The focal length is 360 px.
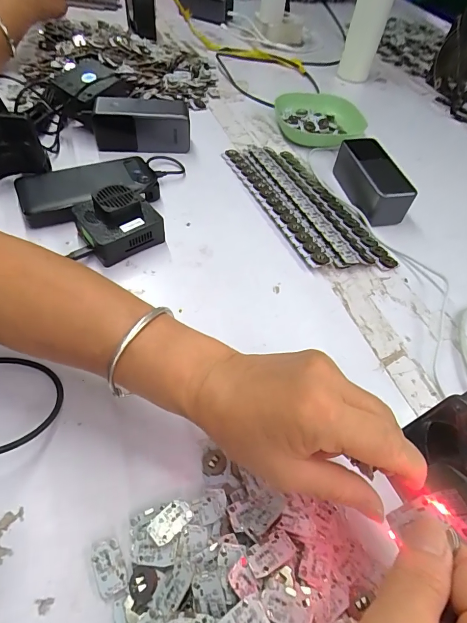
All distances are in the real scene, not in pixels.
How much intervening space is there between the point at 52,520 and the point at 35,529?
0.038ft

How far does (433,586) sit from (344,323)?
0.252m

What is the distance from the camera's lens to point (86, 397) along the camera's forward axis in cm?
30.4

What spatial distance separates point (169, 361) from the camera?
21.7 centimetres

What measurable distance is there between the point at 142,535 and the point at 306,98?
2.290 ft

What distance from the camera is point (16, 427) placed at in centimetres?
28.9

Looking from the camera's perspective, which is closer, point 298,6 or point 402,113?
point 402,113

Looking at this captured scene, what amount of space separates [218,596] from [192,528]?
0.139 feet

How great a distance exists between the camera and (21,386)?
30.4 cm

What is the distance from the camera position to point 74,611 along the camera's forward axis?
8.81 inches

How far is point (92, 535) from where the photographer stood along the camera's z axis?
9.68 inches

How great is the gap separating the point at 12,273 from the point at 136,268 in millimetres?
171

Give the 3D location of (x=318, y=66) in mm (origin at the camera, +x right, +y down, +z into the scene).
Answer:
(198, -574, 842)

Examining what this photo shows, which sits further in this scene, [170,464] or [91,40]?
[91,40]

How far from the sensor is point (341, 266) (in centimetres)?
42.0

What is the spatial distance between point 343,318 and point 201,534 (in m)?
0.244

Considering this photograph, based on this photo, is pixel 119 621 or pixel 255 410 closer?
pixel 255 410

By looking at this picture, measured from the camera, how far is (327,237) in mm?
434

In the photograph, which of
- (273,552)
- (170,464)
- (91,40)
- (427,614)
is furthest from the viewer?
(91,40)

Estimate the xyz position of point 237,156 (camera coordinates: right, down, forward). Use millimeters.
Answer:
(6, -235, 543)

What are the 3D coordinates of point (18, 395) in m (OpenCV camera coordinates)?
(-0.180, 0.070, 0.301)

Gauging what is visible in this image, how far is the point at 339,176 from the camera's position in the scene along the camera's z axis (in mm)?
552

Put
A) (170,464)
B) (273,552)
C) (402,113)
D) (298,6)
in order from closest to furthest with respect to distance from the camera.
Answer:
(273,552)
(170,464)
(402,113)
(298,6)
